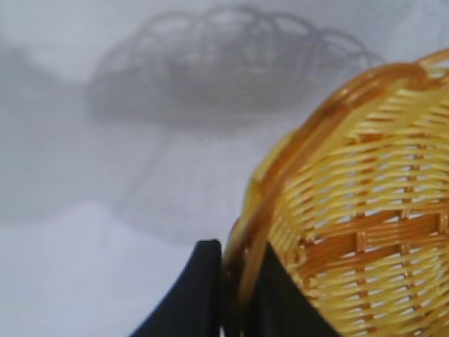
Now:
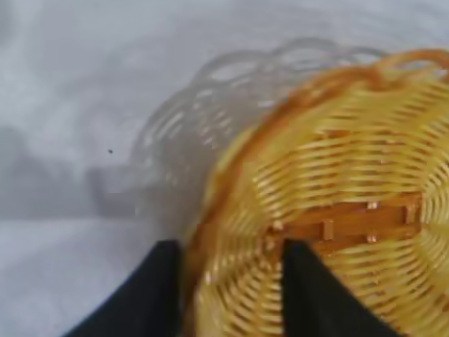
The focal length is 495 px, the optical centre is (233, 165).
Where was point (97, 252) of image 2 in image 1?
[198, 199]
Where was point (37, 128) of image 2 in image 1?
[147, 140]
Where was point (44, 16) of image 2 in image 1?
[133, 77]
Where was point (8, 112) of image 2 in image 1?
[129, 137]
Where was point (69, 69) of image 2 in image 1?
[155, 101]
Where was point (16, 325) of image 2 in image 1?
[165, 248]
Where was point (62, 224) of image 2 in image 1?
[175, 189]
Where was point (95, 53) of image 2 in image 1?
[166, 86]
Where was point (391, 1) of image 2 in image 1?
out of view
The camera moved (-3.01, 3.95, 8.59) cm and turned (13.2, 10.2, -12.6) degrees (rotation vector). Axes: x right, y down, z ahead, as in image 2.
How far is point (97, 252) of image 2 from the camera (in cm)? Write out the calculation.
Same point in image 1: (198, 199)
Lens distortion: small
Corrected for the turn = (198, 199) rotated by (-13.2, -10.2, 12.6) degrees = (84, 300)
Disparity in y = 300 − 252 = 48 px
Pixels from centre = 300 − 165 = 135 px
Depth = (focal length × move down − pixels from centre × move ahead) ÷ disparity = (495 × 3.95 − 135 × 8.59) ÷ 48 = (1955.25 − 1159.65) ÷ 48 = 795.6 ÷ 48 = 16.6 cm
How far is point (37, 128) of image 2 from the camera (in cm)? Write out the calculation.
Same point in image 1: (147, 140)
Lens distortion: small
Corrected for the turn = (147, 140) rotated by (-13.2, -10.2, 12.6) degrees = (46, 226)
Disparity in y = 226 − 128 = 98 px
Pixels from centre = 226 − 165 = 61 px
Depth = (focal length × move down − pixels from centre × move ahead) ÷ disparity = (495 × 3.95 − 61 × 8.59) ÷ 98 = (1955.25 − 523.99) ÷ 98 = 1431.26 ÷ 98 = 14.6 cm
